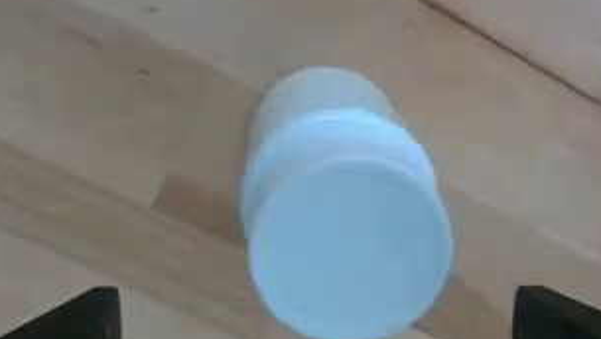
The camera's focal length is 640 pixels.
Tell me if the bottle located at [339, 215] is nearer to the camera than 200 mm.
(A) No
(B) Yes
B
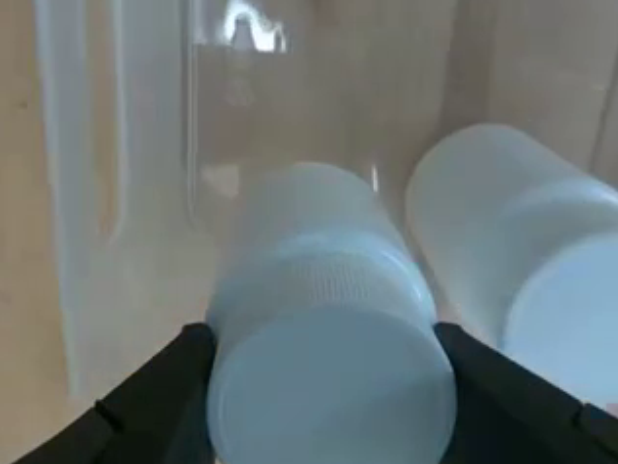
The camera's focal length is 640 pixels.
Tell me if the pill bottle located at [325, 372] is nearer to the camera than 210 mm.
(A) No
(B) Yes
B
